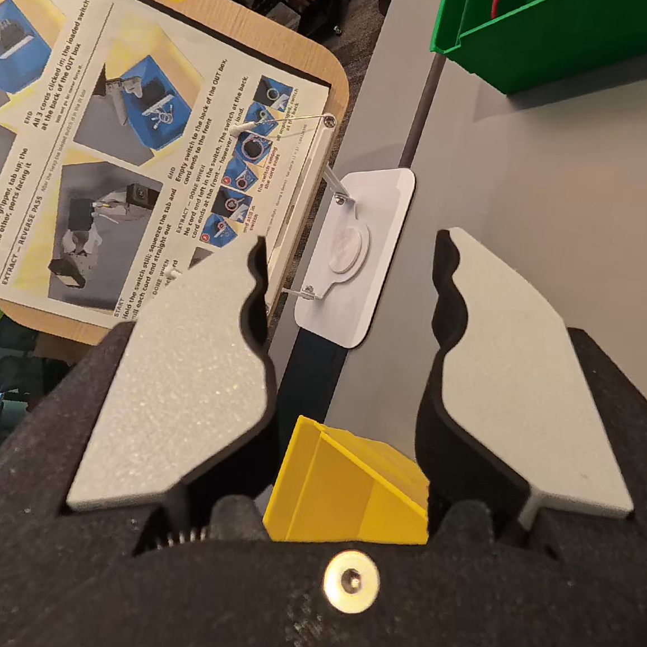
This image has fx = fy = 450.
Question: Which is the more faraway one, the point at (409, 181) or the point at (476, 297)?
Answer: the point at (409, 181)

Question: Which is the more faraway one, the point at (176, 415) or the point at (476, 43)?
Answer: the point at (476, 43)

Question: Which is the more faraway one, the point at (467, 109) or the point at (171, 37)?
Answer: the point at (467, 109)

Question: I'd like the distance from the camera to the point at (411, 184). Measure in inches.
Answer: 19.8in

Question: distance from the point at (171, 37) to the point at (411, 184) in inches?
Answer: 11.2in

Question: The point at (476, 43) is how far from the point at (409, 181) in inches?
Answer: 7.0in

